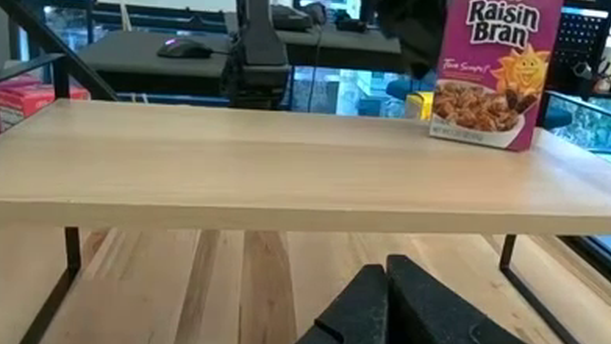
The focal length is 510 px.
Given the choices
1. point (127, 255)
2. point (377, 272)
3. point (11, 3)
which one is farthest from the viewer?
point (11, 3)

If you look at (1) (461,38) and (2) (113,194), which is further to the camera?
(1) (461,38)

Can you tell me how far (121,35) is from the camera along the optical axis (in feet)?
4.756

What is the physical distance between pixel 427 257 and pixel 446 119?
193 millimetres

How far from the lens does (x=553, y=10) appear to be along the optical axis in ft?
1.113

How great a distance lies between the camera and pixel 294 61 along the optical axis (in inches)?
43.60

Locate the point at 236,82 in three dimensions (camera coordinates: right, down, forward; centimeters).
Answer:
(-9.4, -12.4, 71.8)

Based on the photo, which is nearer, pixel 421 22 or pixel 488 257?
pixel 421 22

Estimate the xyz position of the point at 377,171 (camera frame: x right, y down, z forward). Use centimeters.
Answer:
(4.3, 0.0, 29.5)

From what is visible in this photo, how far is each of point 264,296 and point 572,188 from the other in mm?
257

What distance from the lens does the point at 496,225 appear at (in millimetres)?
249

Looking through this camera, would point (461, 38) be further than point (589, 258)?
No

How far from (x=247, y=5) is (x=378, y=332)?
2.271 ft

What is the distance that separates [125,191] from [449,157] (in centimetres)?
20.4

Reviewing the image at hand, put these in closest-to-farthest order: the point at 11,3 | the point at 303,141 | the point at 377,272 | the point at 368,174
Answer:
the point at 377,272
the point at 368,174
the point at 303,141
the point at 11,3

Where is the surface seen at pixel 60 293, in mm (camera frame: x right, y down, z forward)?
(-197, 98, 417)

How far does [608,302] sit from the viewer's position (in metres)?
0.448

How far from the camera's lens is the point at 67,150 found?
0.286 m

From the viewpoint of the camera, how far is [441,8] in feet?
1.340

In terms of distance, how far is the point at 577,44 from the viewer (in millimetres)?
2285

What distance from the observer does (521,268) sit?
0.501m

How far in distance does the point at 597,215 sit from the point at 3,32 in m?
1.820

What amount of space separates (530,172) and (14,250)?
0.444 metres
